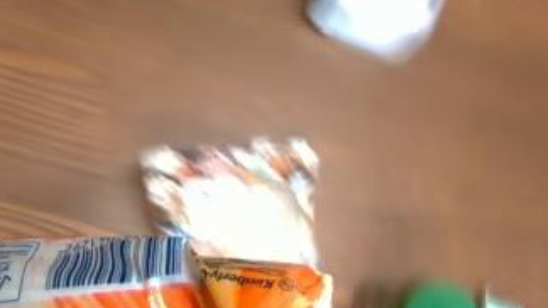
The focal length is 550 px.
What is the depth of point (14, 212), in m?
0.422
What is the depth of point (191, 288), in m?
0.096
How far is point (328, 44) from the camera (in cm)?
51.8
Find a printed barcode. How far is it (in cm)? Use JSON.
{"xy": [115, 261], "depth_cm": 10.0}
